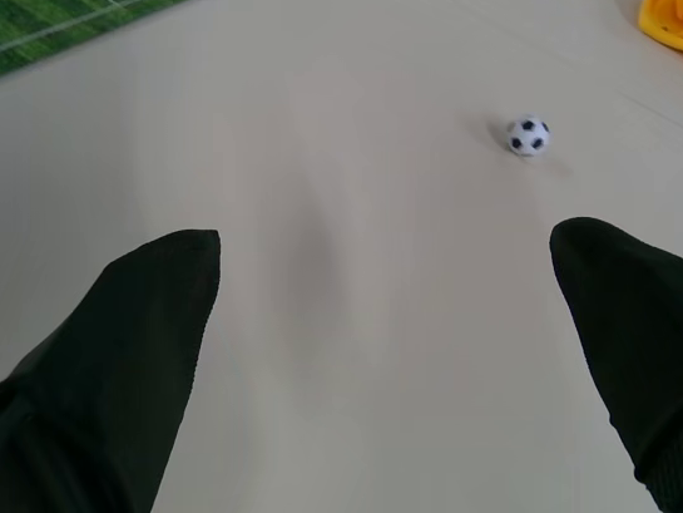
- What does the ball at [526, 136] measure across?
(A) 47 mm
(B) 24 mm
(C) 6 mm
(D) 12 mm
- B
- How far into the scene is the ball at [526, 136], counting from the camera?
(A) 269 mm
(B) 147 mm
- A
